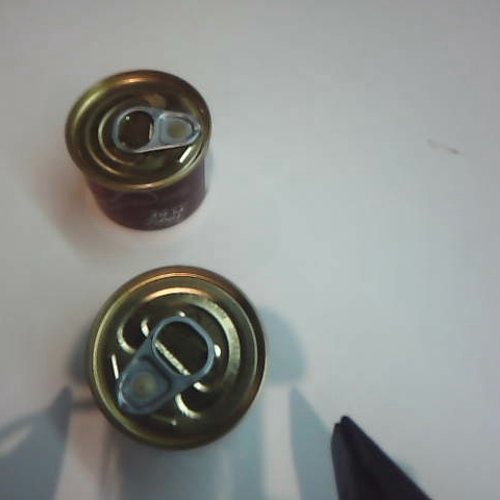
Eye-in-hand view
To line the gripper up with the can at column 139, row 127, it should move 18 mm to the left and 26 mm up.
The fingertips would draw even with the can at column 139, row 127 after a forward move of 117 mm.
